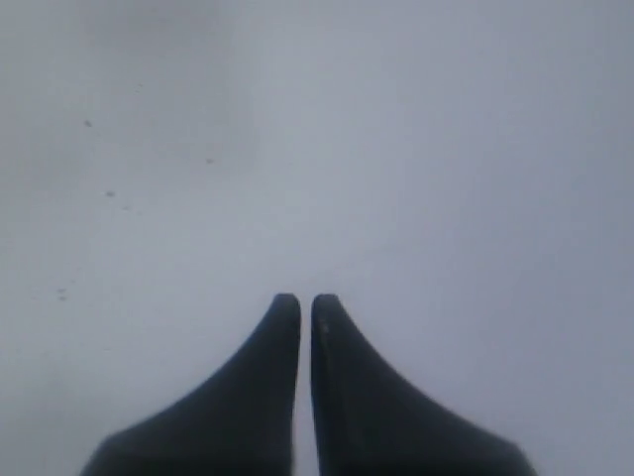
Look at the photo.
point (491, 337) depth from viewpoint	0.666 meters
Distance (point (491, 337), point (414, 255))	0.156 meters
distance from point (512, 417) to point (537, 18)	0.531 meters
